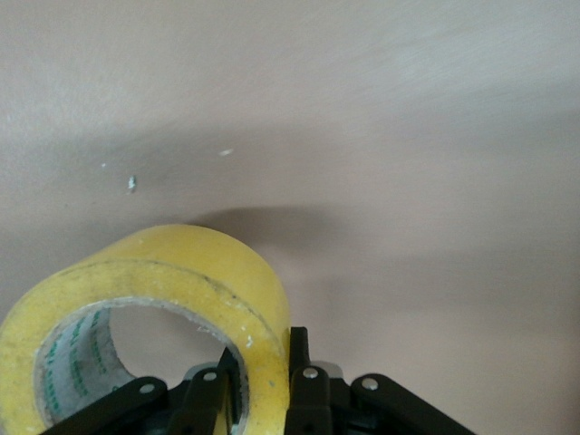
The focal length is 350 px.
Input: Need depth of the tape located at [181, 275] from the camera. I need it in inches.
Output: It's about 4.5 inches away.
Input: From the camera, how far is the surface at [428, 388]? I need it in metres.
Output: Looks like 0.222 metres.
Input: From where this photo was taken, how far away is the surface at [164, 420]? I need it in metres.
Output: The surface at [164, 420] sits about 0.105 metres away.
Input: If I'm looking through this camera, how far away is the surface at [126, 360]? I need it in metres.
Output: About 0.218 metres.
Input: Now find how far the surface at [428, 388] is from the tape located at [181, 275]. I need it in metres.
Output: My estimate is 0.187 metres.
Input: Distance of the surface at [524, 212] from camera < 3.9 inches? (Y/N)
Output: N
